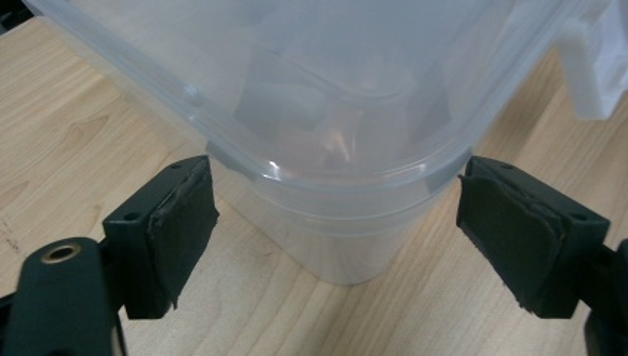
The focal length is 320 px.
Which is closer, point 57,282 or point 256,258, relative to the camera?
point 57,282

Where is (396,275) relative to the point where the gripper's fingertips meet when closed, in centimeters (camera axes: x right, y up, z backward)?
(3.2, -4.3, -5.0)

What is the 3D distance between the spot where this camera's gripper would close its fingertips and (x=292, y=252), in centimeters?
6.7

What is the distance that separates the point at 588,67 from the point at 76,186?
0.926ft

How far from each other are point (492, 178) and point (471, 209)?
14 millimetres

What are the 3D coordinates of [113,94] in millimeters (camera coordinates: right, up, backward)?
(-155, 65, -248)

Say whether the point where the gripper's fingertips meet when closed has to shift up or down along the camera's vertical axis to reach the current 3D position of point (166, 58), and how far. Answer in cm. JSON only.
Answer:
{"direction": "up", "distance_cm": 9.3}

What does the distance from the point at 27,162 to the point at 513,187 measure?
286 mm

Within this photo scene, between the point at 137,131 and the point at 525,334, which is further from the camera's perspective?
the point at 137,131

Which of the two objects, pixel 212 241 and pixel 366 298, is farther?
pixel 212 241

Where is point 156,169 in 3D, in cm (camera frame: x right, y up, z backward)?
(-10.2, 0.5, -20.8)

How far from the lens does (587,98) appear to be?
0.456ft

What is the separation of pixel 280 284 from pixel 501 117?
17.2 cm

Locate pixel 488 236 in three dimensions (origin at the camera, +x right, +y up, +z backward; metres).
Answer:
(0.050, -0.017, -0.091)

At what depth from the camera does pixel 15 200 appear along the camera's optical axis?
205 mm

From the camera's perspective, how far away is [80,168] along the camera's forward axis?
0.214 m

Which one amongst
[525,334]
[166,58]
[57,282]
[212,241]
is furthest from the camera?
[166,58]

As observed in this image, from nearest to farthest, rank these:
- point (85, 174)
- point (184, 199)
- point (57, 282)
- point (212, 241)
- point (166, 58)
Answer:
point (57, 282)
point (184, 199)
point (212, 241)
point (85, 174)
point (166, 58)

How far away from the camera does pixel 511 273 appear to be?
8.1 centimetres

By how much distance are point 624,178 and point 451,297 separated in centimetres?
12.4

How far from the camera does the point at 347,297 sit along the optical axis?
0.522 ft

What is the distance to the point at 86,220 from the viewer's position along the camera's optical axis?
0.634ft

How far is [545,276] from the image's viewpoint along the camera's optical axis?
0.070 m

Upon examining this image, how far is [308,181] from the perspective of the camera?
0.296 feet

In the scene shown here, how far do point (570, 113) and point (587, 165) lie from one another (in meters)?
0.039

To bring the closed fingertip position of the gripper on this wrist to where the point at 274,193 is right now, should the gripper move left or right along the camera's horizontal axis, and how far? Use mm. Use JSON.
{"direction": "left", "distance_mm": 22}

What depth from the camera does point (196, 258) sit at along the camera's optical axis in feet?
0.293
